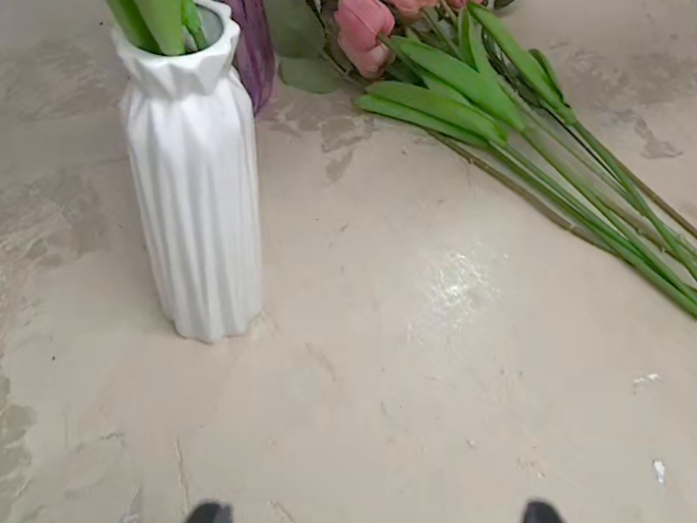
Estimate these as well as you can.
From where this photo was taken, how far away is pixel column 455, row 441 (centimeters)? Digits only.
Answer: 38.7
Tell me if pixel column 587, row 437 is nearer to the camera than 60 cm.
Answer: Yep.
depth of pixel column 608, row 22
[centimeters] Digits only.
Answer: 62.8
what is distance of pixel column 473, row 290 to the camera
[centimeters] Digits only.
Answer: 44.4
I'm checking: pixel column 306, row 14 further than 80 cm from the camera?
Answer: Nope.
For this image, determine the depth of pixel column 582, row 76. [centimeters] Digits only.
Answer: 57.8
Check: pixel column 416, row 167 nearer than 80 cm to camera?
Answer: Yep.
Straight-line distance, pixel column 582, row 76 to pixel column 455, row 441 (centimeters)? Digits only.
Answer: 33.3
